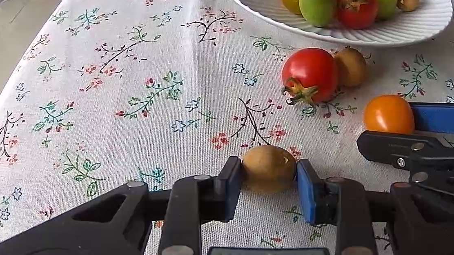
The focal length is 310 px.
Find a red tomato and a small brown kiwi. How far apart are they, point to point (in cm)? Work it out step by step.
Red tomato: pixel (309, 75), depth ~ 18.6 cm
Small brown kiwi: pixel (269, 168), depth ~ 14.3 cm
Offset across the image ~ 5.3 cm
Depth offset = 18.6 - 14.3 = 4.3 cm
Distance = sqrt(offset across the image**2 + depth offset**2) = sqrt(5.3**2 + 4.3**2) = 6.8 cm
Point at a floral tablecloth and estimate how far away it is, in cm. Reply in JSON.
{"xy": [114, 69], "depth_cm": 22.0}
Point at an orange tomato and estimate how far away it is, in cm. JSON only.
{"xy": [388, 113], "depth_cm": 16.9}
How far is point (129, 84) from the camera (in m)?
0.210
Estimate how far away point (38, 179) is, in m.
0.152
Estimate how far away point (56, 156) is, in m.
0.165
